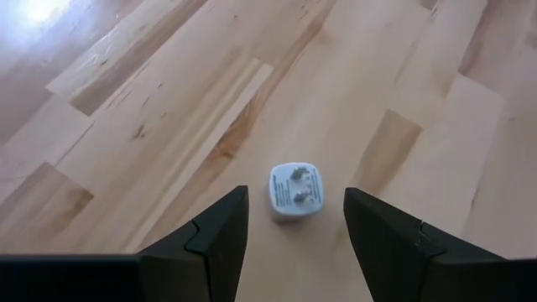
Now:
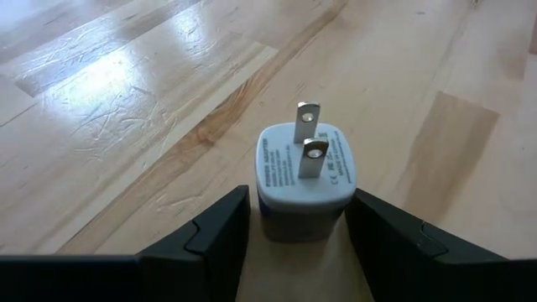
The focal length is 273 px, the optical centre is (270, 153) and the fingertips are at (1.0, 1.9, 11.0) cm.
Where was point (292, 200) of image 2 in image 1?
[290, 214]
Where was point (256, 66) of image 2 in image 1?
[256, 85]
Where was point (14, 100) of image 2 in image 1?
[74, 121]
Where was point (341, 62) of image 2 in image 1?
[321, 80]
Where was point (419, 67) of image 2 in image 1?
[378, 85]
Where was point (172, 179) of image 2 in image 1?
[209, 184]
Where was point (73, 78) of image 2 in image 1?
[115, 95]
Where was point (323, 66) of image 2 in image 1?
[308, 84]
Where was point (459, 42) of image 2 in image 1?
[412, 59]
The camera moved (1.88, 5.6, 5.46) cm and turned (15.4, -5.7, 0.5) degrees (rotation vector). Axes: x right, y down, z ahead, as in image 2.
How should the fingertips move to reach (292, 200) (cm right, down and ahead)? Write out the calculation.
In image 1: (290, 214)
Lens distortion: small
Corrected for the turn = (290, 214) rotated by (-15.4, 5.7, -0.5) degrees = (322, 299)
Shift in y = 299 - 200 = 99 px
Pixels from centre = 299 - 153 = 146 px
Depth = (focal length · move down - pixels from centre · move ahead) / shift = (273 · 5.6 - 146 · 5.46) / 99 = (1528.8 - 797.16) / 99 = 731.64 / 99 = 7.4 cm
Right of the camera = (x - centre x) · depth / focal length = (292 - 270) · 7.4 / 273 = 0.6 cm
Down from the camera = (y - centre y) · depth / focal length = (200 - 153) · 7.4 / 273 = 1.3 cm
Offset = (right, down, depth) - fingertips = (0.6, 1.3, 7.4) - (1.0, 1.9, 11.0) = (-0.4, -0.6, -3.6) cm
Between the fingers? no
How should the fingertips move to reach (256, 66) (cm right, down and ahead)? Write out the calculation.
In image 1: (256, 85)
Lens distortion: small
Corrected for the turn = (256, 85) rotated by (-15.4, 5.7, -0.5) degrees = (283, 160)
Shift in y = 160 - 66 = 94 px
Pixels from centre = 160 - 153 = 7 px
Depth = (focal length · move down - pixels from centre · move ahead) / shift = (273 · 5.6 - 7 · 5.46) / 94 = (1528.8 - 38.22) / 94 = 1490.58 / 94 = 15.9 cm
Right of the camera = (x - centre x) · depth / focal length = (256 - 270) · 15.9 / 273 = -0.8 cm
Down from the camera = (y - centre y) · depth / focal length = (66 - 153) · 15.9 / 273 = -5.1 cm
Offset = (right, down, depth) - fingertips = (-0.8, -5.1, 15.9) - (1.0, 1.9, 11.0) = (-1.8, -7.0, 4.9) cm
Between the fingers? no
